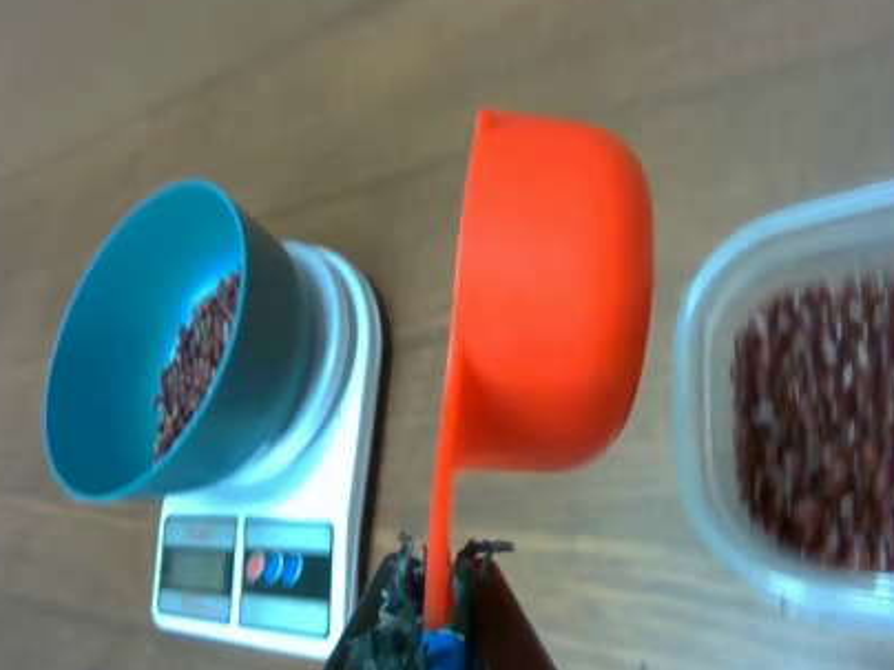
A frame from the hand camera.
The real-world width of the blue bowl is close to 16.5 cm.
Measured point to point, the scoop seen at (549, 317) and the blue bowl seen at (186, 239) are 36.5 cm apart.
